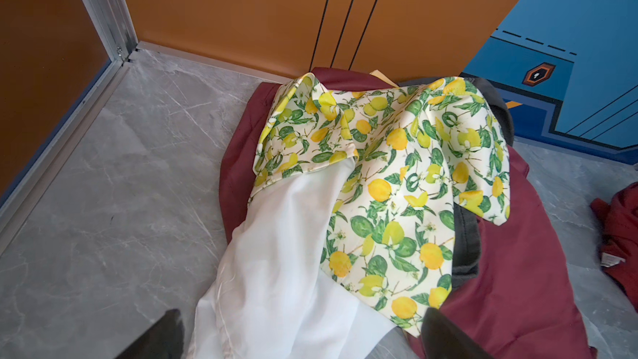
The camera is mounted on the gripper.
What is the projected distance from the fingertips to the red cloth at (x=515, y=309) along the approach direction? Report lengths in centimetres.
13.5 cm
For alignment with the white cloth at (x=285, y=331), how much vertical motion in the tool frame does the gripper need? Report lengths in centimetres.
9.7 cm down
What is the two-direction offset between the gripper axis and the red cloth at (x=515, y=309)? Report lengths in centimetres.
25.7 cm right; 17.3 cm down
